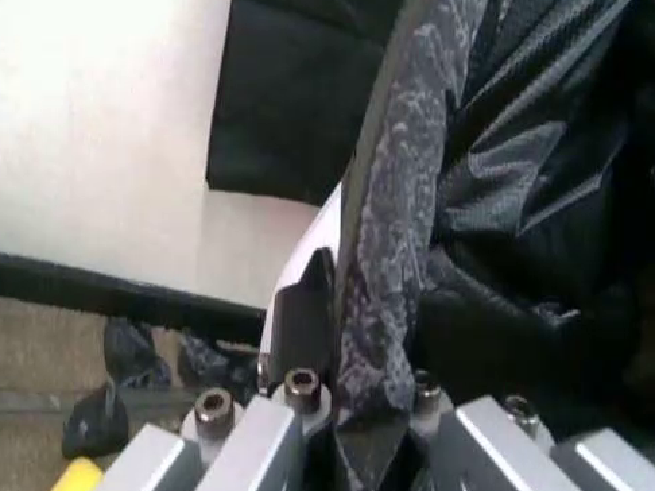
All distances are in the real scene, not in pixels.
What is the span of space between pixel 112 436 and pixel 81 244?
14.4 cm

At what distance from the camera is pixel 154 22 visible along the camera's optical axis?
314mm

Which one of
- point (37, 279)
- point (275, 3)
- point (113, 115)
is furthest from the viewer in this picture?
point (37, 279)

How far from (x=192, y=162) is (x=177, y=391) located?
18.9cm

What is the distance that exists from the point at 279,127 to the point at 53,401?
280mm

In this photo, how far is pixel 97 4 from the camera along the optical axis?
301 millimetres

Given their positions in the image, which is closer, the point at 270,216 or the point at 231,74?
the point at 231,74

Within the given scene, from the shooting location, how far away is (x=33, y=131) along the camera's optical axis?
34.8cm

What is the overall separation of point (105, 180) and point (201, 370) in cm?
19.2

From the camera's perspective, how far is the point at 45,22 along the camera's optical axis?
303mm

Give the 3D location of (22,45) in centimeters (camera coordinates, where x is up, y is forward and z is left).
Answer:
(10.9, 30.9, 22.2)

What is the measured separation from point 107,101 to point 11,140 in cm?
9.0

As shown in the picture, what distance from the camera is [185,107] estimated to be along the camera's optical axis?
35.5 cm

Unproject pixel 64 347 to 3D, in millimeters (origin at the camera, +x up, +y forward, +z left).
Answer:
(-80, 439, 277)

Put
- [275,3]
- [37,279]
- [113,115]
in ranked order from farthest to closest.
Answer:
[37,279]
[113,115]
[275,3]

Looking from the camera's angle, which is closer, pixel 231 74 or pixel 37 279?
pixel 231 74

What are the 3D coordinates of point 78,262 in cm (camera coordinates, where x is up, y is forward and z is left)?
(-1.3, 43.3, 25.5)

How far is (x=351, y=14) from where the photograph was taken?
0.300 metres

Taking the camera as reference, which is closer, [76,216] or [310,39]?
[310,39]

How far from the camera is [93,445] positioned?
1.272ft

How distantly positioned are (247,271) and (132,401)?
15.1cm

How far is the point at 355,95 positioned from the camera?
33.1cm

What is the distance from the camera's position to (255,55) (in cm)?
30.4
